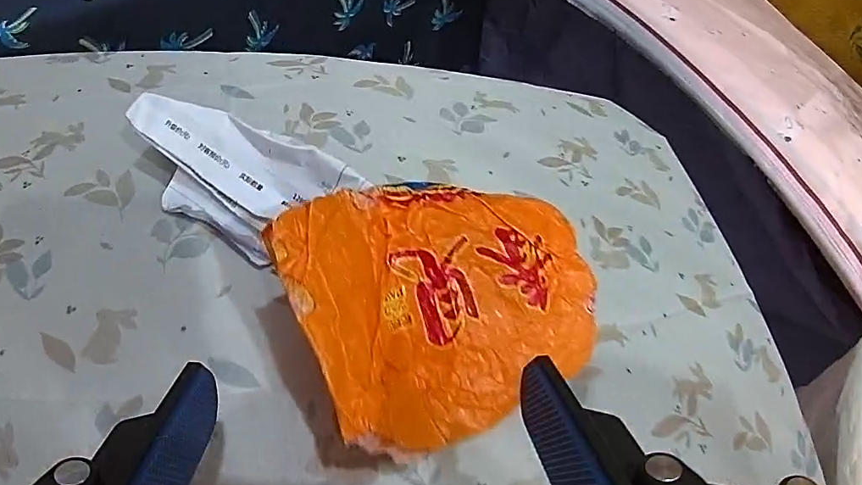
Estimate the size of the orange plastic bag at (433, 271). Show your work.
True size ≈ 8.7 cm
Opposite edges: (400, 186), (494, 423)
Apparent size = sqrt((494 - 400)^2 + (423 - 186)^2) = 255 px
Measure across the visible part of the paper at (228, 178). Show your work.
True size ≈ 4.3 cm
Opposite edges: (203, 221), (258, 129)
Apparent size = sqrt((258 - 203)^2 + (221 - 129)^2) = 107 px
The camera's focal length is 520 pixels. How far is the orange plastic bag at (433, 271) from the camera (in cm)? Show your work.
Depth = focal length * true size / apparent size = 520 * 8.7 / 255 = 17.7 cm
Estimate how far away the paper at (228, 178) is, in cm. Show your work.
Depth = focal length * true size / apparent size = 520 * 4.3 / 107 = 20.9 cm
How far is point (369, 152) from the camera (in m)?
0.252
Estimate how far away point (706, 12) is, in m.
0.494
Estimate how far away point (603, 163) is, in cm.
29.1
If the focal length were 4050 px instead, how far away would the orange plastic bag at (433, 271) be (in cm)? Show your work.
Depth = focal length * true size / apparent size = 4050 * 8.7 / 255 = 138.2 cm
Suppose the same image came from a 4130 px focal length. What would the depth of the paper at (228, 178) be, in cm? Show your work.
Depth = focal length * true size / apparent size = 4130 * 4.3 / 107 = 166.0 cm
